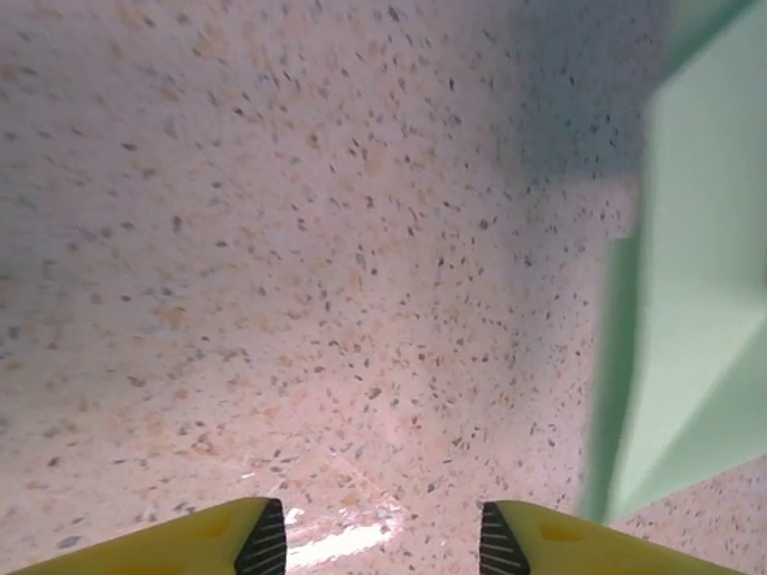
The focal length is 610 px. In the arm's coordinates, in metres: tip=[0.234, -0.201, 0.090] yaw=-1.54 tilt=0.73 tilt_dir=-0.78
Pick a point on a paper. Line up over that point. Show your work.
Paper: pixel (759, 142)
Spot straight below the gripper: (217, 432)
Error right in the picture ≈ 0.102 m
Error up in the picture ≈ 0.073 m
Picture right, in the arm's axes = (cos(yaw), sin(yaw)) = (cos(-1.54), sin(-1.54)) = (0.031, -1.000)
Picture up, in the arm's axes = (-sin(yaw), cos(yaw)) = (1.000, 0.031)
Move = error right × picture right + error up × picture up = 0.102 × (0.031, -1.000) + 0.073 × (1.000, 0.031) = (0.076, -0.100) m
New position = tip + move = (0.234, -0.201) + (0.076, -0.100) = (0.310, -0.301) m
Distance to move = √(0.076² + (-0.100)²) = 0.126 m
Lined up before moving (within 0.02 m)? 0.126 ≥ 0.02, so no
